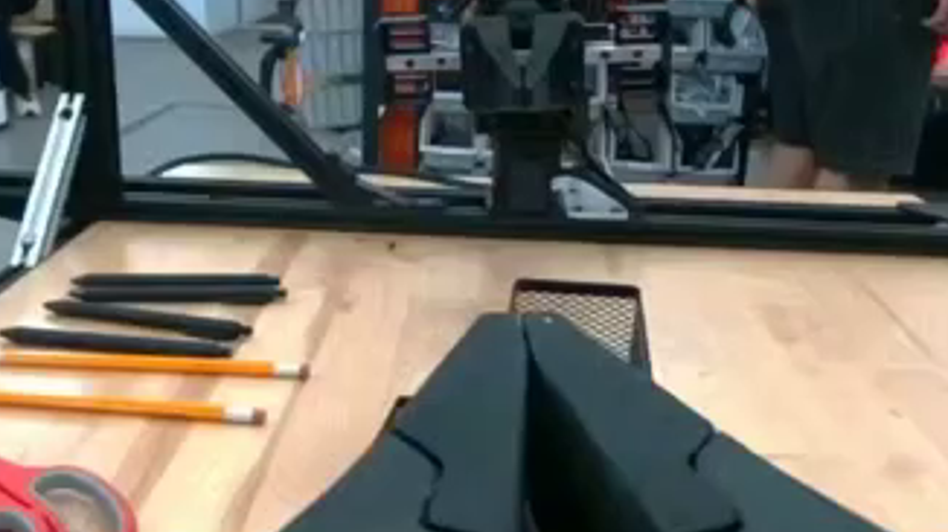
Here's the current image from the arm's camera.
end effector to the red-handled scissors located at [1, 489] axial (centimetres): 23.2
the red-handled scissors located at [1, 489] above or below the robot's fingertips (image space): below
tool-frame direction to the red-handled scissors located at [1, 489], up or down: down
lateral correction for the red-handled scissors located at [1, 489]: left
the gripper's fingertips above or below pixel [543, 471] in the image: above
